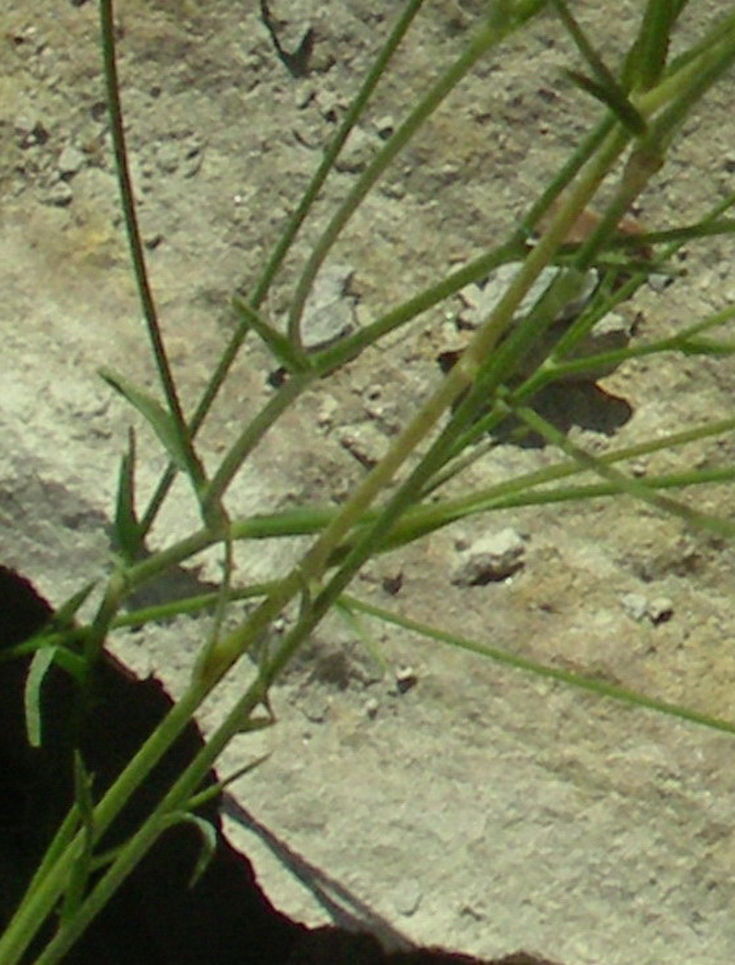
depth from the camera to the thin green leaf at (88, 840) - 23 cm
